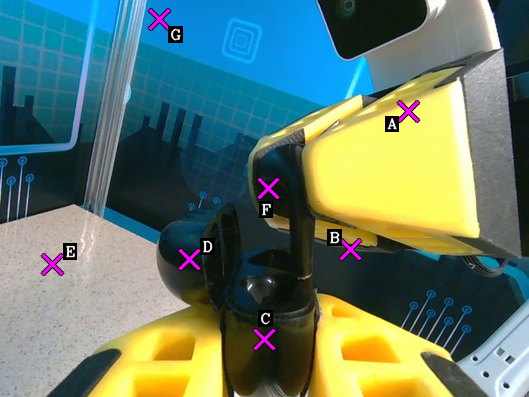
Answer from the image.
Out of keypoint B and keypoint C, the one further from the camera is keypoint B.
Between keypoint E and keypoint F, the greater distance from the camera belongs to keypoint E.
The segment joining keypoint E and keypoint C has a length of 0.626 m.
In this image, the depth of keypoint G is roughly 0.700 m.
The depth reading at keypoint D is 0.067 m.
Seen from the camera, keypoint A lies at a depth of 0.069 m.
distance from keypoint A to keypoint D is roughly 0.056 m
